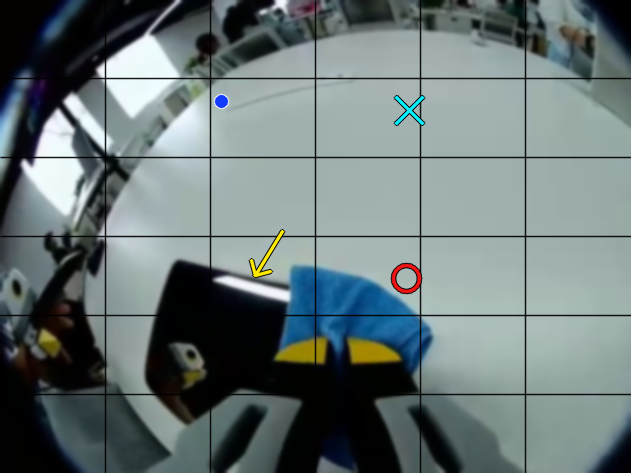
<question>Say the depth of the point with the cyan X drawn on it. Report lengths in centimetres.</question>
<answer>~22.2 centimetres</answer>
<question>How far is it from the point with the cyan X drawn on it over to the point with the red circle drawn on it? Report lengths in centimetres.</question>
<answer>~20.9 centimetres</answer>
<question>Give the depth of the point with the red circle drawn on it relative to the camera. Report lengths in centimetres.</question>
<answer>~13.6 centimetres</answer>
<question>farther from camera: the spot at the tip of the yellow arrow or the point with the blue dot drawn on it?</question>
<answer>the point with the blue dot drawn on it</answer>
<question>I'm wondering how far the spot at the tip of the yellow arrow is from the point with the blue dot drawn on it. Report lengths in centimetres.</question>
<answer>~57.8 centimetres</answer>
